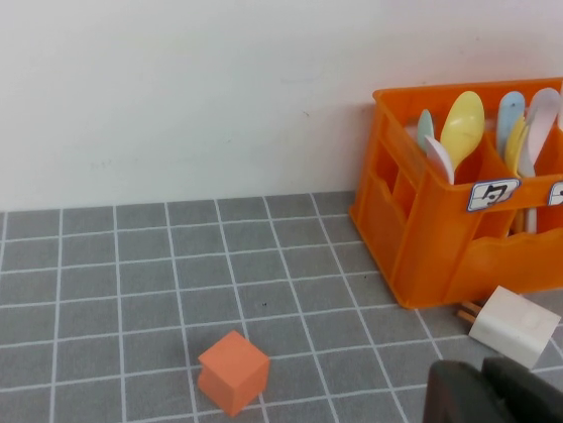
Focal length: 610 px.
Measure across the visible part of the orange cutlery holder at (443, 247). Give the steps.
Real size ≈ 18.8 cm
Edges: (452, 84), (466, 300)
Size in pixels = √((466 - 452)² + (300 - 84)²) = 216 px
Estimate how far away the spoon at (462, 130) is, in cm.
48.2
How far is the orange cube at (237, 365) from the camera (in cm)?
44.6
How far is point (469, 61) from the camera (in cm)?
56.4
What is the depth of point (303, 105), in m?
0.567
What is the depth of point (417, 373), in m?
0.477
